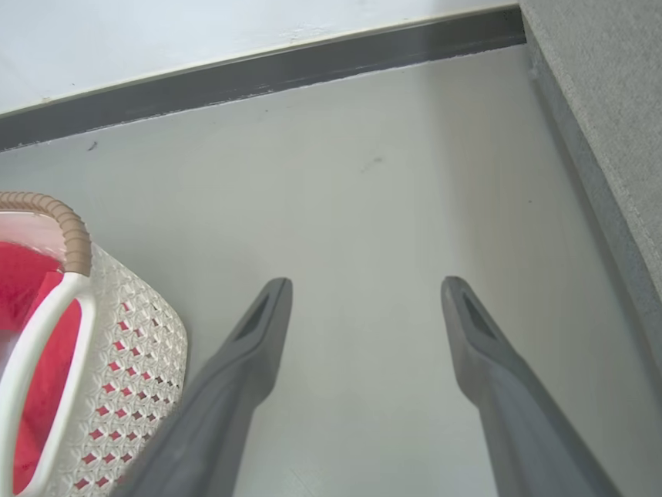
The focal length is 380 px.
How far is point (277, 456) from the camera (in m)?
0.299
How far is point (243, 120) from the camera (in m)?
0.450
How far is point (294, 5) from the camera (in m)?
0.379
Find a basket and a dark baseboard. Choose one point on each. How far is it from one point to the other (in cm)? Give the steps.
Basket: at (124, 381), depth ≈ 22.5 cm
Dark baseboard: at (457, 35), depth ≈ 41.6 cm
Difference across the image ≈ 41.2 cm
Depth difference = 41.6 − 22.5 = 19.1 cm
Straight-line distance = √(difference across the image² + depth difference²) = √(41.2² + 19.1²) = 45.4 cm
